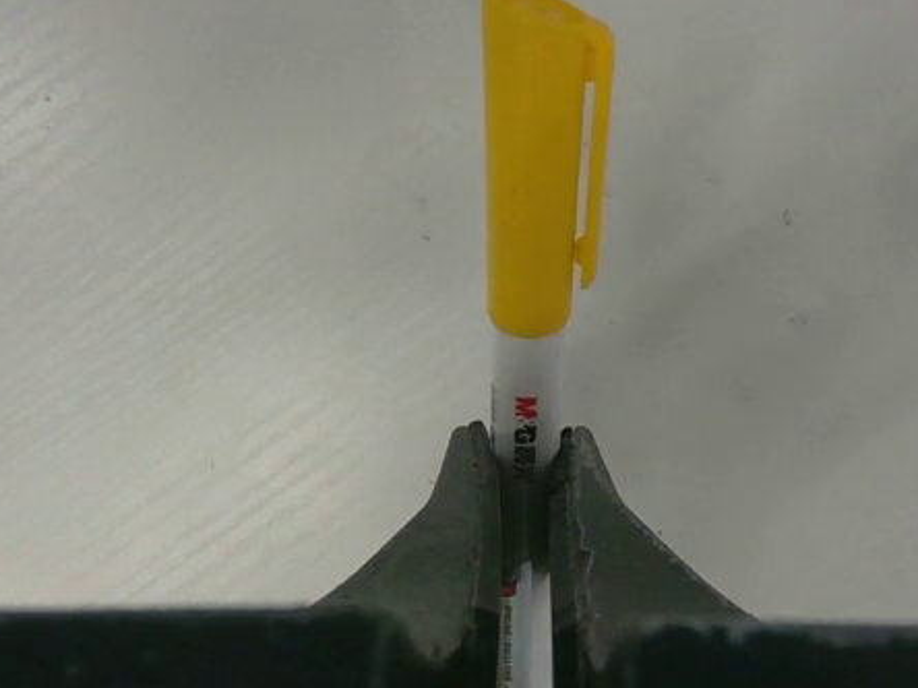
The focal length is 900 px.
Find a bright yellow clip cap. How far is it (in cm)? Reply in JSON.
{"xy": [548, 42], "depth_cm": 9.0}
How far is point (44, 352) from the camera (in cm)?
17.7
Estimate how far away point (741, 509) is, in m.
0.204
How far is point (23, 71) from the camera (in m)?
0.164
